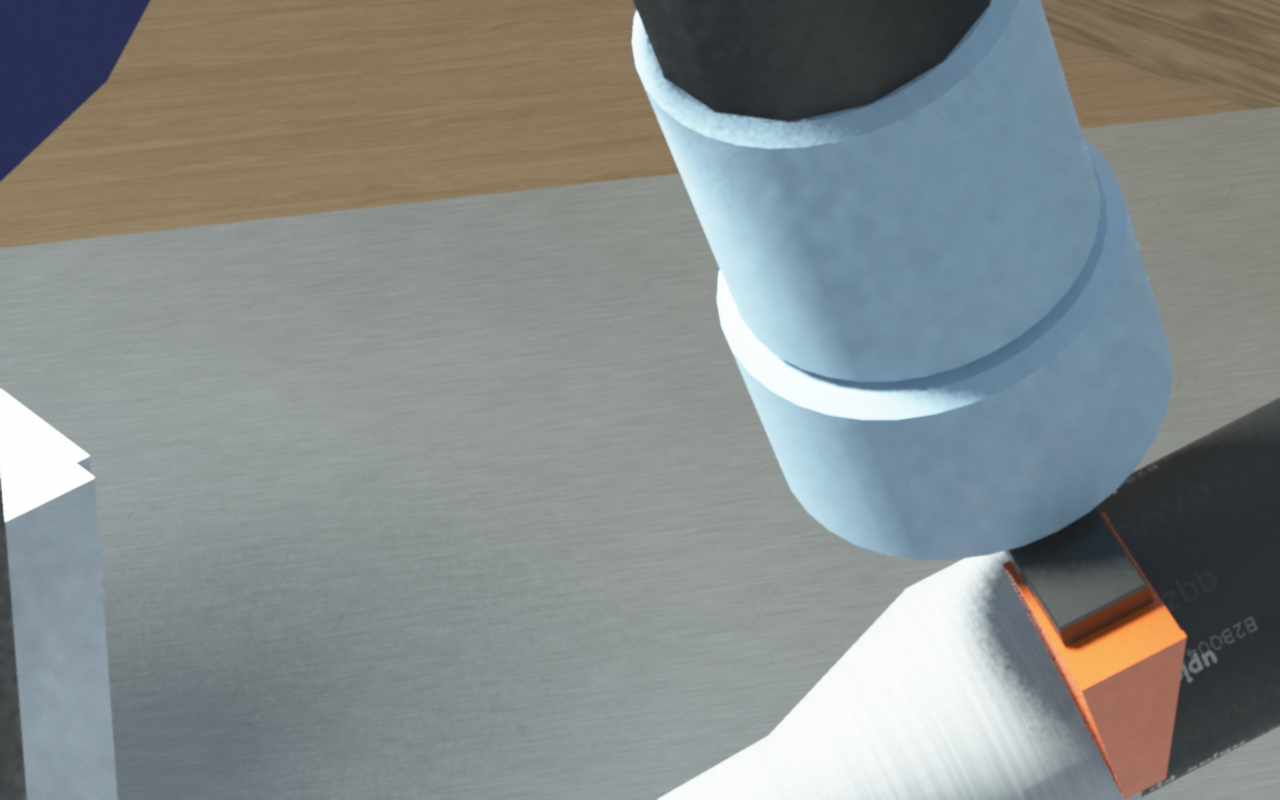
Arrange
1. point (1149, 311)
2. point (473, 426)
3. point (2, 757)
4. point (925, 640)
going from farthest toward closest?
point (473, 426), point (925, 640), point (1149, 311), point (2, 757)

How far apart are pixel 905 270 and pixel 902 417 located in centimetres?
3.5

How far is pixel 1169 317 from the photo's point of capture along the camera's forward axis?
138.7 cm

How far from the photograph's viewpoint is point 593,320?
1380mm

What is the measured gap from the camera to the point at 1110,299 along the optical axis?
79.0 cm

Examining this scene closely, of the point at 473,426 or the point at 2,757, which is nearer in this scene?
the point at 2,757

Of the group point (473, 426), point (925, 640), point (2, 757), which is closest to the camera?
point (2, 757)

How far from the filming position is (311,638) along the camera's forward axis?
1250 mm

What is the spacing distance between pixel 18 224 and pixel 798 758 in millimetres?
2173

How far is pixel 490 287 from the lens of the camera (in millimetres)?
1394

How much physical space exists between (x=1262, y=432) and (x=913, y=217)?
6.49 inches

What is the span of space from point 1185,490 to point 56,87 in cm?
56.9

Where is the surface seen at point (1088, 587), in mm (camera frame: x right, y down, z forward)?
(82, 34, 806)

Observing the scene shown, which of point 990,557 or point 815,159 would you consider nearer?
point 815,159

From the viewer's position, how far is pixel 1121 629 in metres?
0.805

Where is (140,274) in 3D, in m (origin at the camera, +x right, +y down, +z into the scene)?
(-0.159, -0.040, 1.396)

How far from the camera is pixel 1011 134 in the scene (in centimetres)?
75.3

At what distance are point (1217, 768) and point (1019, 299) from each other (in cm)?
46.0

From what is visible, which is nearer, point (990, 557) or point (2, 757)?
point (2, 757)

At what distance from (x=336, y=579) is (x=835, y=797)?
1.346 ft

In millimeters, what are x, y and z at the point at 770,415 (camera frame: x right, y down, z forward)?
(24, 3, 810)

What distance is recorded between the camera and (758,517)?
51.14 inches

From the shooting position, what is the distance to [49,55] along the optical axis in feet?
1.108
